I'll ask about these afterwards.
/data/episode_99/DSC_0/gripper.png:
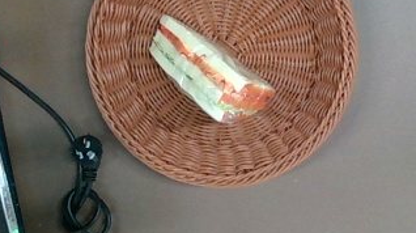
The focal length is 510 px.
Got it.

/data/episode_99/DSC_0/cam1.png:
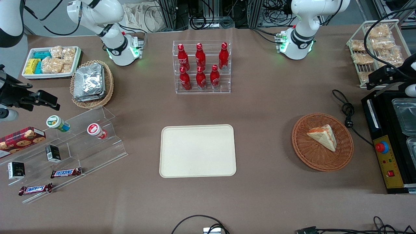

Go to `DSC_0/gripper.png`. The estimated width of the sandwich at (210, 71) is 0.06 m.
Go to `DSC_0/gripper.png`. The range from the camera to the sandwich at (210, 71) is 0.50 m.
